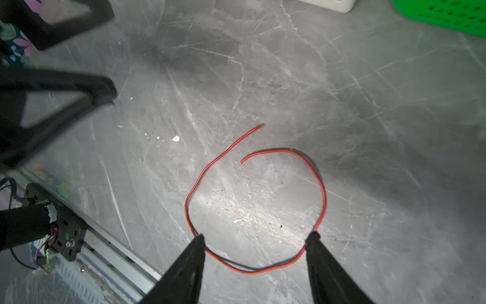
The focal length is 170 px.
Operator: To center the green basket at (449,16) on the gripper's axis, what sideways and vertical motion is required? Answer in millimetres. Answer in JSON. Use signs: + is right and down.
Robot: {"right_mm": 172, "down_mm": -118}
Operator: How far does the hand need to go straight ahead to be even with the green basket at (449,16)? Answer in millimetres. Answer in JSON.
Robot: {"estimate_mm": 118}
